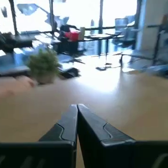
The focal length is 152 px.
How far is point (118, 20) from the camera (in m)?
3.75
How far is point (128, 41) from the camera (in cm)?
373.1
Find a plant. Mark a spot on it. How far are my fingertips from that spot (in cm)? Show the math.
Where the fingertips would meet: at (78, 109), depth ≈ 10.9 cm
Plant: at (42, 65), depth ≈ 60.0 cm
Forward = object depth - fingertip depth = 60.0 - 10.9 = 49.1 cm
Right of the fingertips ≈ -9.5 cm
Down from the fingertips ≈ -9.2 cm
Straight-line distance = √(forward² + right² + down²) = √(49.1² + (-9.5)² + (-9.2)²) = 50.8 cm
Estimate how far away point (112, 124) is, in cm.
16.4
